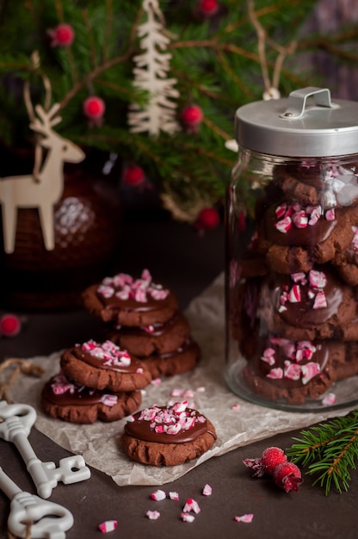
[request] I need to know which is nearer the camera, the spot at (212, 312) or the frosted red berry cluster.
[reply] frosted red berry cluster
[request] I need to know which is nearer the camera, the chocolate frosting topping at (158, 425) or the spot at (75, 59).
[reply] chocolate frosting topping at (158, 425)
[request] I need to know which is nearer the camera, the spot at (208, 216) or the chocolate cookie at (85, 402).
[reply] chocolate cookie at (85, 402)
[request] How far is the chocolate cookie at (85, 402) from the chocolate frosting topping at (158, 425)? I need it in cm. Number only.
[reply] 6.5
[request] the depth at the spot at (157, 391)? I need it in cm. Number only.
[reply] 87.0
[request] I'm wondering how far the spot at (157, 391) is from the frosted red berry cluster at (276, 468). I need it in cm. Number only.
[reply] 14.5
